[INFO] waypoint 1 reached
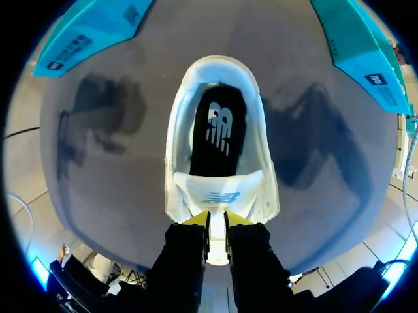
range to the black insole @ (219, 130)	15 centimetres
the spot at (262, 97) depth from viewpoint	18 centimetres
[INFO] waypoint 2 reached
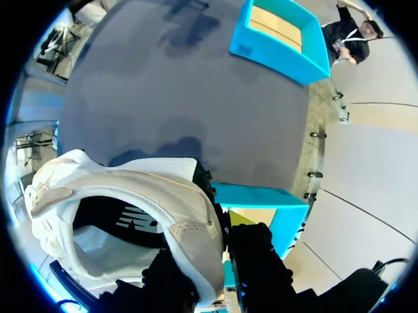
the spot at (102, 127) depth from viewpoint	30 centimetres
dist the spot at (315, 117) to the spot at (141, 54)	176 centimetres
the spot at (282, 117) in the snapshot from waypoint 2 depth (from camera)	40 centimetres
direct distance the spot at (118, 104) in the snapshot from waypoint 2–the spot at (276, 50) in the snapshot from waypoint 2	47 centimetres
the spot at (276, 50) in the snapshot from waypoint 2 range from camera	25 centimetres
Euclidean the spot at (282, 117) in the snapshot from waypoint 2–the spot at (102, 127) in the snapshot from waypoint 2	57 centimetres
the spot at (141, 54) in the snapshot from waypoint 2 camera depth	28 centimetres
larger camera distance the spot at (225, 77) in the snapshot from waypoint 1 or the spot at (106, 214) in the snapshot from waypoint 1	The spot at (106, 214) in the snapshot from waypoint 1
